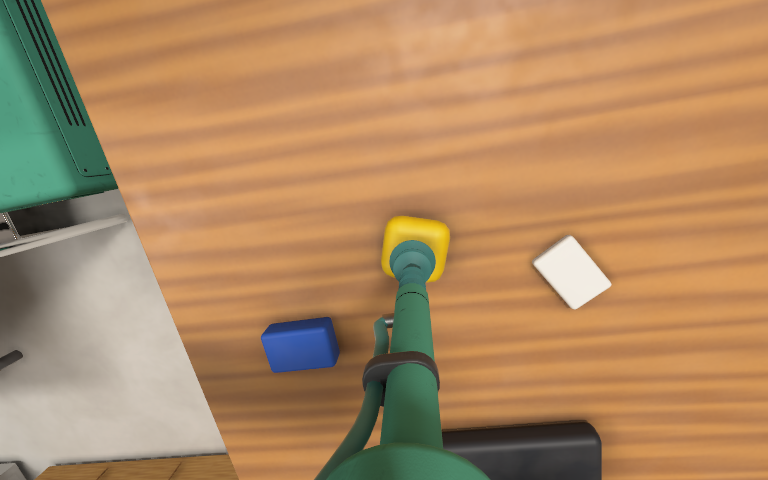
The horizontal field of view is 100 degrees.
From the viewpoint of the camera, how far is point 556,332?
0.894 feet

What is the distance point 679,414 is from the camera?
0.285 m

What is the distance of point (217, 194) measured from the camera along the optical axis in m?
0.263

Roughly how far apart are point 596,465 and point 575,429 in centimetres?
3.3

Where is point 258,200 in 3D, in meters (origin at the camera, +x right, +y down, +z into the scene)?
(-0.102, -0.032, 0.262)

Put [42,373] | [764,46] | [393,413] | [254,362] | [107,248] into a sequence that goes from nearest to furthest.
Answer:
1. [393,413]
2. [764,46]
3. [254,362]
4. [107,248]
5. [42,373]

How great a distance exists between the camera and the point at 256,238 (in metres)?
0.272

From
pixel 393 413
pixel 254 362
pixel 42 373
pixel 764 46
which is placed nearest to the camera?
pixel 393 413

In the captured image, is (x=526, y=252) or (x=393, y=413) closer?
(x=393, y=413)

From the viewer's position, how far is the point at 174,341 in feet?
4.816

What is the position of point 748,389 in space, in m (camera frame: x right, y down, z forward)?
(0.308, 0.126, 0.272)

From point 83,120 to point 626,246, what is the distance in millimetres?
576

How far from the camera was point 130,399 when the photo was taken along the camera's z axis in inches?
62.84

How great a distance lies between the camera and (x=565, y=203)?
0.241m

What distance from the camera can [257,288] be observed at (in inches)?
11.24

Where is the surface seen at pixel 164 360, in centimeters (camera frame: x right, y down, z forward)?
(-102.6, 56.3, 150.5)

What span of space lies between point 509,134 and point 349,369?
24.3 cm

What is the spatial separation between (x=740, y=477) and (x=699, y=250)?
23.9 centimetres

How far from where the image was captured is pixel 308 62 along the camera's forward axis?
228mm

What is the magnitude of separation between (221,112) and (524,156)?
0.748 feet

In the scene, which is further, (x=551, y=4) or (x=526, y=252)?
(x=526, y=252)

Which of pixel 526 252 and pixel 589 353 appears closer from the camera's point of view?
pixel 526 252

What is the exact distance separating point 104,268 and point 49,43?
136.7 centimetres
